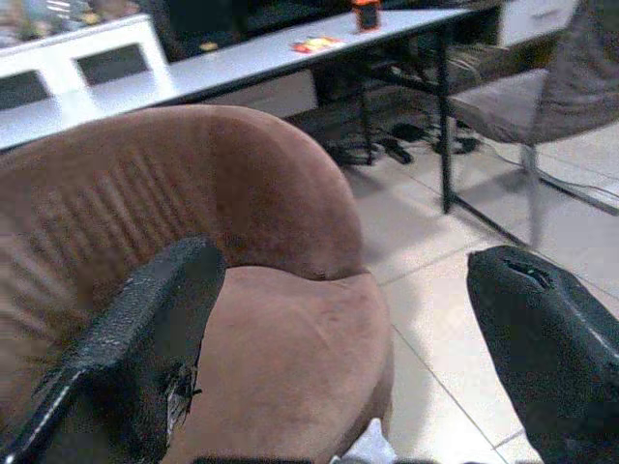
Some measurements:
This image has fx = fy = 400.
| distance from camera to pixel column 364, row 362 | 645 millimetres |
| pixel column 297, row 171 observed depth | 752 millimetres |
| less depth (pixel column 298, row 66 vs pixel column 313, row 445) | Pixel column 313, row 445 |
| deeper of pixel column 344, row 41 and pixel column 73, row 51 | Pixel column 73, row 51 |
